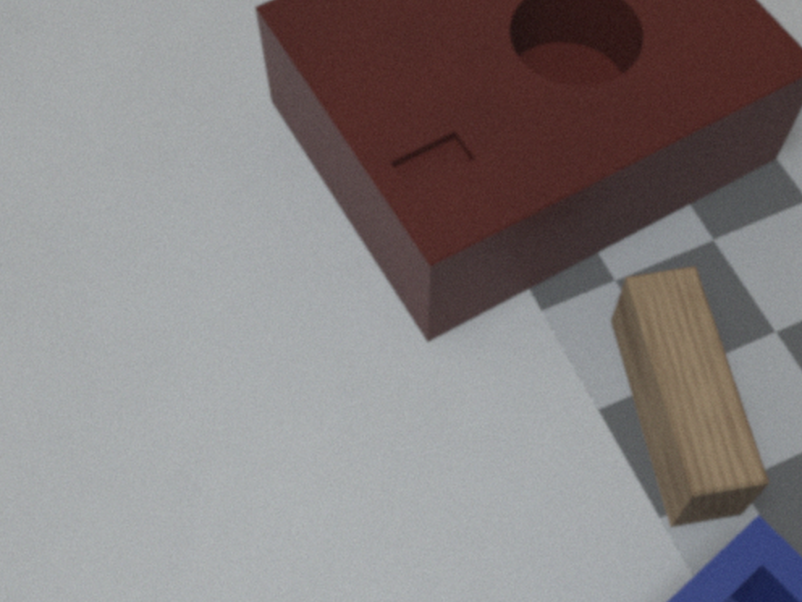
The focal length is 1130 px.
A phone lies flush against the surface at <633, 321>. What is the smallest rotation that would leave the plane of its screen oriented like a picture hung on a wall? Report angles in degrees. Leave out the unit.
2
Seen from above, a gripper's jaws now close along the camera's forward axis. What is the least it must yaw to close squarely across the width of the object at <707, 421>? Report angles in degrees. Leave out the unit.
80
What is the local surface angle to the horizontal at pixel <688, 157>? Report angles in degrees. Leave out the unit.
90
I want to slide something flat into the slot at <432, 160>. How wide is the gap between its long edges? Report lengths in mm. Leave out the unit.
9
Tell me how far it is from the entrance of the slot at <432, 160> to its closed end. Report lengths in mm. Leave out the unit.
3
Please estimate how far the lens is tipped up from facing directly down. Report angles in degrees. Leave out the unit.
28
